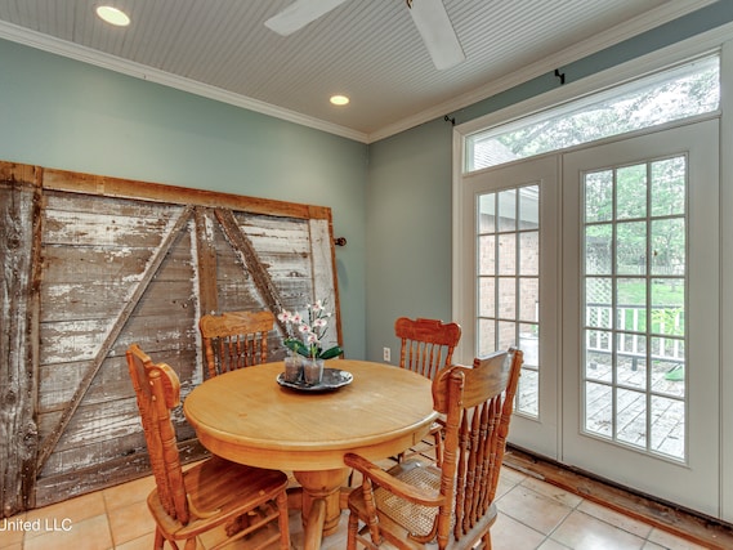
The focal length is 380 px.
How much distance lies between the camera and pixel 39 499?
2135mm

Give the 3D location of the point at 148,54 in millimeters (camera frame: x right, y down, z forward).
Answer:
(-1446, -1463, 2536)

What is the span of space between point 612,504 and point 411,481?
143 centimetres

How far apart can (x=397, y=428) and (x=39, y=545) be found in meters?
1.90

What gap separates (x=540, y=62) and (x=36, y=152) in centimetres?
330

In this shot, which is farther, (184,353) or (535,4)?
(184,353)

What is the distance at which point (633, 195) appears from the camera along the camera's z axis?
223 cm

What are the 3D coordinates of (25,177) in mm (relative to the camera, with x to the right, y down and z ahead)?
(-1995, -572, 2240)

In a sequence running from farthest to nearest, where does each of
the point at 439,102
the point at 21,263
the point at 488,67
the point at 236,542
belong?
the point at 439,102 → the point at 488,67 → the point at 21,263 → the point at 236,542

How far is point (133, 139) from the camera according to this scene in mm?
2688

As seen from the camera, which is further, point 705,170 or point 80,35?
point 80,35

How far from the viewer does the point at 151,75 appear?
8.95 feet

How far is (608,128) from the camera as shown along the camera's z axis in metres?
2.37

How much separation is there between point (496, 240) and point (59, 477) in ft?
10.5

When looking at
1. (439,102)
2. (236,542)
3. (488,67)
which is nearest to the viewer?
(236,542)

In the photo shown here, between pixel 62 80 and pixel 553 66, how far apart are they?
3.20 meters

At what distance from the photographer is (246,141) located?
322 centimetres

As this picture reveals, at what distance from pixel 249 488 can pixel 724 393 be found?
234cm

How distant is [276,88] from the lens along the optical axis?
3.00m

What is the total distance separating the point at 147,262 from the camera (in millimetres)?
2618

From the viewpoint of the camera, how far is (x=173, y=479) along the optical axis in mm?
1232

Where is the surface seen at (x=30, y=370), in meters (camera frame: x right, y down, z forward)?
(-1.90, 0.54, 2.17)

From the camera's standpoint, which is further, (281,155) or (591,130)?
(281,155)
